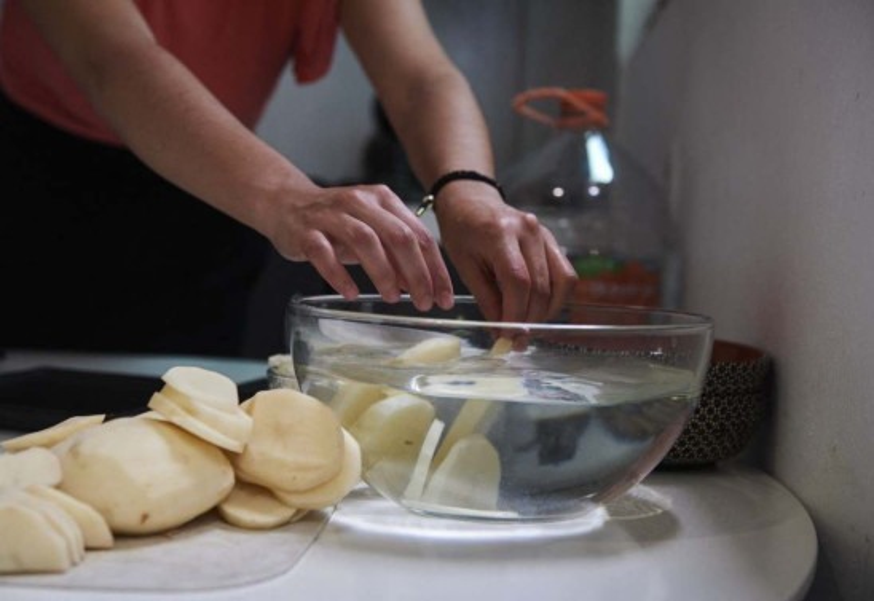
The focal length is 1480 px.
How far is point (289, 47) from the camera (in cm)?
156.5
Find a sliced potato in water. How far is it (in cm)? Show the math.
Position in the image: (466, 475)
Opposite edges: (439, 504), (493, 447)
Span in the image = sqrt((493 - 439)^2 + (504 - 447)^2) = 79 px
True span ≈ 4.2 cm
Depth = focal length * true span / span in the image = 1480 * 4.2 / 79 = 78.7 cm
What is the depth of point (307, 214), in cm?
97.0
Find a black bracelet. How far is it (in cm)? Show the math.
Position in the image: (453, 179)
Opposite edges: (417, 209), (493, 179)
Span in the image = sqrt((493 - 417)^2 + (209 - 179)^2) = 82 px
True span ≈ 6.4 cm
Depth = focal length * true span / span in the image = 1480 * 6.4 / 82 = 115.5 cm
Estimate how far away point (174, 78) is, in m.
1.084
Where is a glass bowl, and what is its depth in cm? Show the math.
Position in the image: (501, 400)
Opposite edges: (300, 388), (689, 410)
Span in the image = sqrt((689 - 300)^2 + (410 - 388)^2) = 390 px
True span ≈ 21.4 cm
Depth = focal length * true span / span in the image = 1480 * 21.4 / 390 = 81.2 cm
